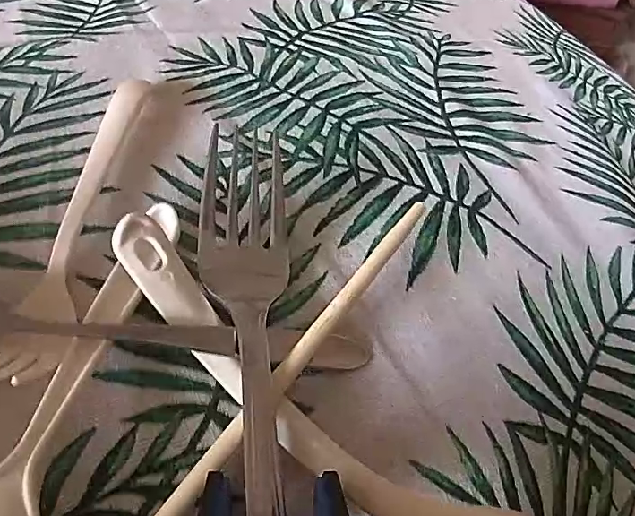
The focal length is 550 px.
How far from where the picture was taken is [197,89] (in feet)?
0.73

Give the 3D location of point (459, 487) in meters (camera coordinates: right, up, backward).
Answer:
(0.039, -0.059, -0.133)

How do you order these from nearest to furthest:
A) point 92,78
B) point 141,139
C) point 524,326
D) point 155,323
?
point 155,323
point 524,326
point 141,139
point 92,78

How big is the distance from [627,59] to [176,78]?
1562 millimetres

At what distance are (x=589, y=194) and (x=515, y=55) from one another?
125mm

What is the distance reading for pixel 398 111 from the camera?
23.8cm

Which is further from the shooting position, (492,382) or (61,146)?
(61,146)

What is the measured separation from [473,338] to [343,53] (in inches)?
6.36

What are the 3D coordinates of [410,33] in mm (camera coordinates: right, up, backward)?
(54, 129, -294)

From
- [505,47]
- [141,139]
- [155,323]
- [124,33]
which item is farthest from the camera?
[505,47]

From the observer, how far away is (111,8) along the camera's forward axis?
0.27 metres

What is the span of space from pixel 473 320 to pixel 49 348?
12.7 cm

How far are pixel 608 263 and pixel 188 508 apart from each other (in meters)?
0.18

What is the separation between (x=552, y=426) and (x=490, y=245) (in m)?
0.07

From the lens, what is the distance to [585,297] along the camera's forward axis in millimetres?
188

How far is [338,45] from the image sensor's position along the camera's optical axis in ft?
0.88

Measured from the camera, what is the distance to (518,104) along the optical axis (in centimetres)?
26.8

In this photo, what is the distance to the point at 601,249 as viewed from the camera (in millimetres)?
207

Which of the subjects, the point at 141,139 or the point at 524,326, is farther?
the point at 141,139

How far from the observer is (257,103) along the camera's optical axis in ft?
0.73

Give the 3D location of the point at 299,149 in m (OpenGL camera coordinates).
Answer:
(-0.006, 0.042, -0.208)

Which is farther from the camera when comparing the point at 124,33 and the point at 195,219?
the point at 124,33

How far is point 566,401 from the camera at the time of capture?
157mm
